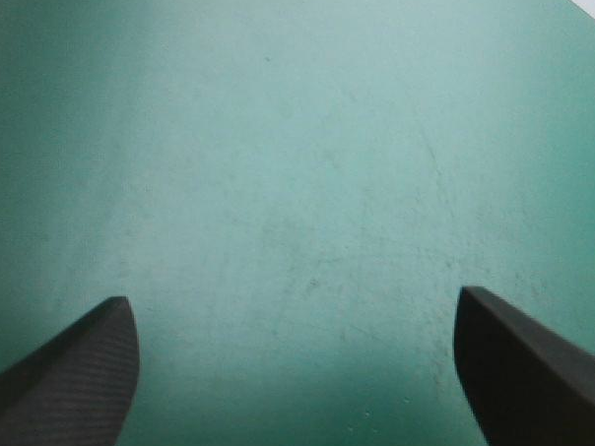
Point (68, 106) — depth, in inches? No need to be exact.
About 9 inches.

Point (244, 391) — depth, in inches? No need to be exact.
About 10 inches.

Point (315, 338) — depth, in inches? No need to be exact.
About 11 inches.

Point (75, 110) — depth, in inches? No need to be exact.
About 9 inches.

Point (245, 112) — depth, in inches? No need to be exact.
About 11 inches.

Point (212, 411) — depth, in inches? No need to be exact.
About 10 inches.

